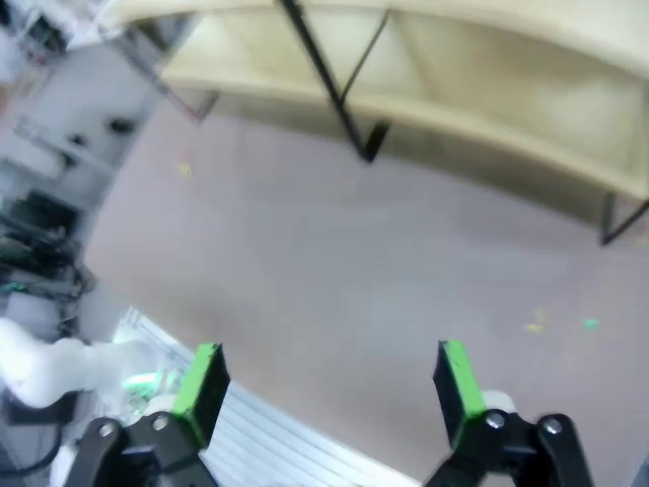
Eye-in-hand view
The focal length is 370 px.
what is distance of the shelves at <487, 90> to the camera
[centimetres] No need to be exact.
Looks like 39 centimetres.
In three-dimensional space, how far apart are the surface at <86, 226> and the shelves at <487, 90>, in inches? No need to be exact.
Straight line: 93 inches.
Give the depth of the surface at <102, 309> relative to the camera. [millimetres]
I'd say 1860 millimetres.
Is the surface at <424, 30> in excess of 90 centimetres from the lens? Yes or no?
no
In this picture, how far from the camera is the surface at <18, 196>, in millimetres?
1671 millimetres from the camera.
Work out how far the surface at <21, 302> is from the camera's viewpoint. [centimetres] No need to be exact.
The surface at <21, 302> sits about 164 centimetres away.
